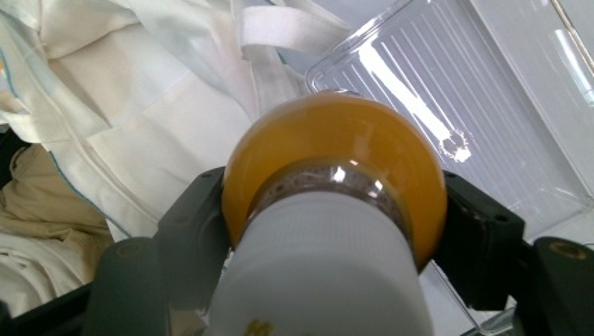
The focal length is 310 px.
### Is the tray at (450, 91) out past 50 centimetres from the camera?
nope

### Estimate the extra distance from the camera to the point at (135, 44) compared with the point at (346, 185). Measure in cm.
23.6 centimetres

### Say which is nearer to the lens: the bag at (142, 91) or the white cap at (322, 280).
the white cap

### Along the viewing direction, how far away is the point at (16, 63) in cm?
24.8 centimetres

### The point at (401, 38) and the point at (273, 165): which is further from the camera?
the point at (401, 38)

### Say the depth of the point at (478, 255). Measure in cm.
7.4 centimetres

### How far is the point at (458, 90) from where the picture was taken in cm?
27.8 centimetres

